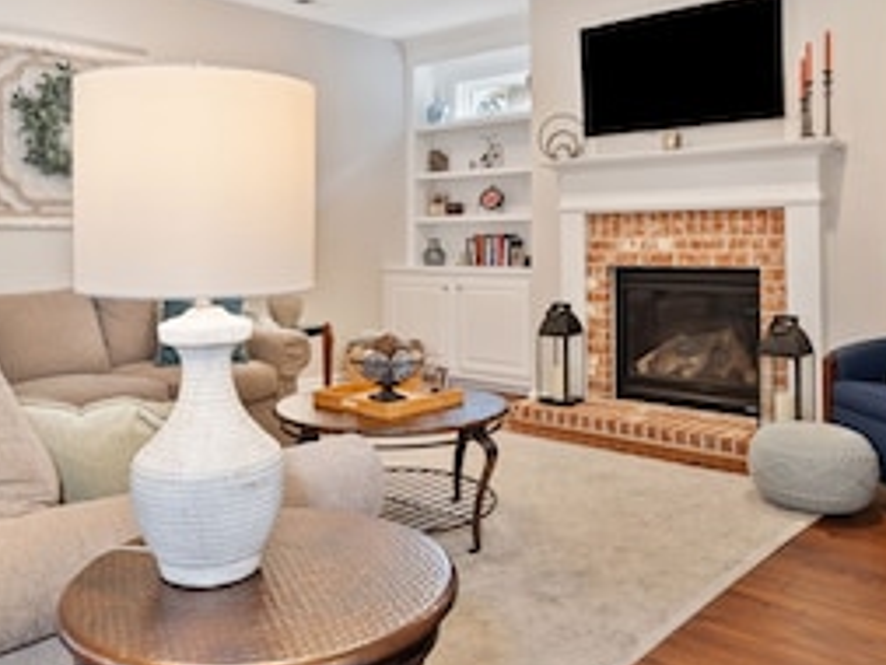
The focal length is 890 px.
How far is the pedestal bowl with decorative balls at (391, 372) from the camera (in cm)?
334.8
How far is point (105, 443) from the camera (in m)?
1.708
